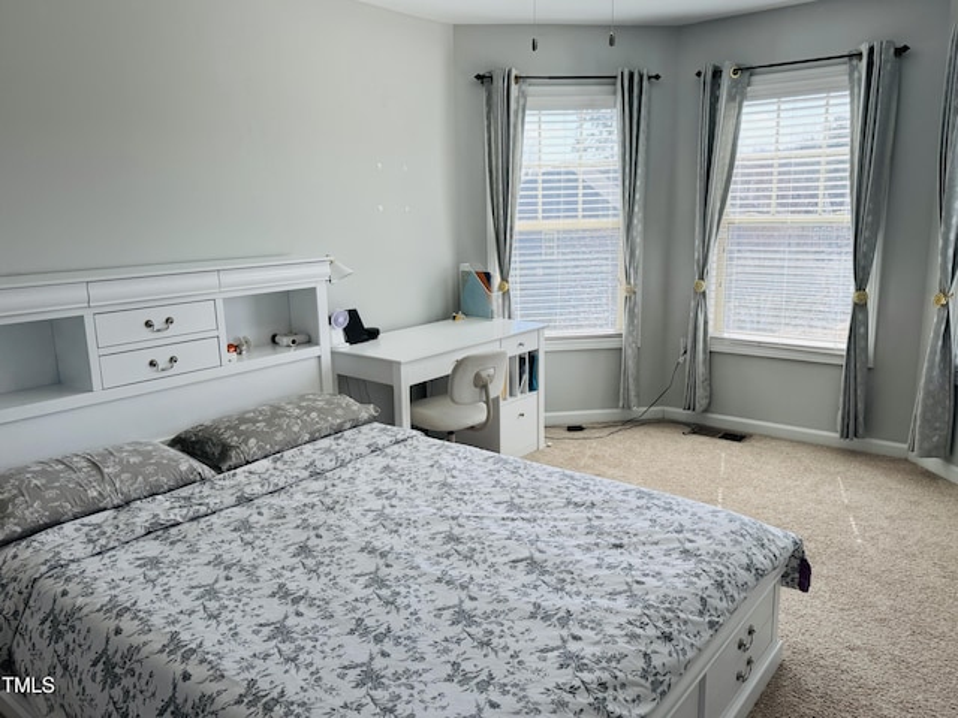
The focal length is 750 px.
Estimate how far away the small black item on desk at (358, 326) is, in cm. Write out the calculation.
Endpoints: (342, 330), (380, 330)
Actual size ≈ 19.1 cm
Size in pixels = 380 - 342 = 38 px
Distance from the camera = focal length * actual size / size in pixels = 750 * 19.1 / 38 = 377.0 cm
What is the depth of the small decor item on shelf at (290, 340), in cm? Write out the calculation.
Endpoints: (271, 340), (310, 340)
Actual size ≈ 18.7 cm
Size in pixels = 310 - 271 = 39 px
Distance from the camera = focal length * actual size / size in pixels = 750 * 18.7 / 39 = 359.6 cm
